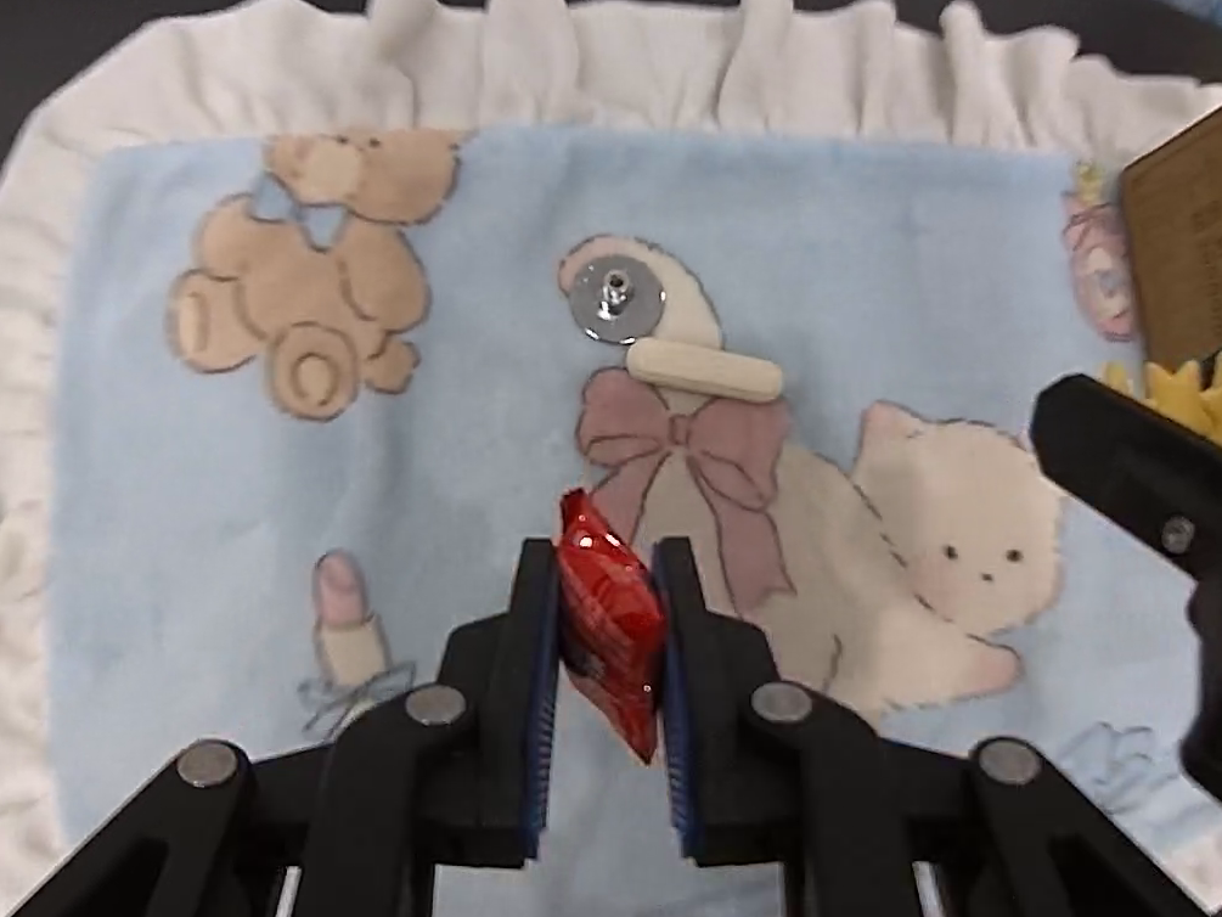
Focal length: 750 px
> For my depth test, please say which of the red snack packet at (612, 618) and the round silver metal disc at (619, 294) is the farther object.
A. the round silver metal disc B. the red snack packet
A.
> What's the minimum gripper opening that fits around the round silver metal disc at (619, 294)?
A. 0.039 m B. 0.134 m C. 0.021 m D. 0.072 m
A.
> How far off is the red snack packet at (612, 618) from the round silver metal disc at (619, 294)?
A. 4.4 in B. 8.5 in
B.
